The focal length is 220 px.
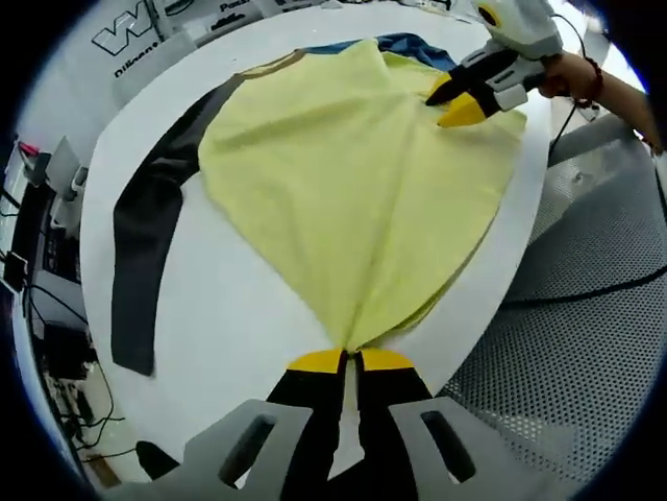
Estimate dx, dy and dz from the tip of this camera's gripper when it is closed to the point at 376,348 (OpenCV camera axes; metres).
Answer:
(0.027, 0.011, 0.004)

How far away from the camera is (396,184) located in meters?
0.16

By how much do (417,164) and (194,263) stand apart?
8.02 inches

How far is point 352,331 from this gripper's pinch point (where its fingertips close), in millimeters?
13

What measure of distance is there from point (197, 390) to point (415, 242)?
0.20m

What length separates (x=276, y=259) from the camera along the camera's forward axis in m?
0.15

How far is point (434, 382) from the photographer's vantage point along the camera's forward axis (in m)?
0.12

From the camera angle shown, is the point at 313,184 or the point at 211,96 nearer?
the point at 313,184

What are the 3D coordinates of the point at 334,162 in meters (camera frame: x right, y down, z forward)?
(-0.004, -0.074, 0.175)

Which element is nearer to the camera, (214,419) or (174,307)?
(214,419)

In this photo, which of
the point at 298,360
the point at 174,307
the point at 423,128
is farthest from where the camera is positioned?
the point at 423,128

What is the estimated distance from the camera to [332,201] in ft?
0.53

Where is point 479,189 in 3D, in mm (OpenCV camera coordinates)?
(123, -53, 158)

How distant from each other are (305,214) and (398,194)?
0.07m

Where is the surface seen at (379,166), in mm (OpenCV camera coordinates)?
(34, -69, 171)

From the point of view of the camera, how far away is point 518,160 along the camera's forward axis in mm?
170

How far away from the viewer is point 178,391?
0.387 ft

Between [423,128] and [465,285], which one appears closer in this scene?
[465,285]

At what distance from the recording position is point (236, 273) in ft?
0.49

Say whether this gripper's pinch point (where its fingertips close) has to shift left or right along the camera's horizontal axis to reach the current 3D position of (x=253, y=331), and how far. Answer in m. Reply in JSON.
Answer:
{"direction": "left", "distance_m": 0.055}

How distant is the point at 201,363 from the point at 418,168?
0.23 metres

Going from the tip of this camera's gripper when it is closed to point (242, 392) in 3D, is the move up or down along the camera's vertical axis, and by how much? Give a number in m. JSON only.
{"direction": "down", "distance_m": 0.048}

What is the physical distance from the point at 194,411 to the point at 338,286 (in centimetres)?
15.9

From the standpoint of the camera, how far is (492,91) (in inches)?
4.60

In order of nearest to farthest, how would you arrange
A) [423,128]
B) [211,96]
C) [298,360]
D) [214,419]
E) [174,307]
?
[298,360] → [214,419] → [174,307] → [423,128] → [211,96]

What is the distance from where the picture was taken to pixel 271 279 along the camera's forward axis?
0.15 m

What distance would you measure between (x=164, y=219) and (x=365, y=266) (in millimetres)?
194
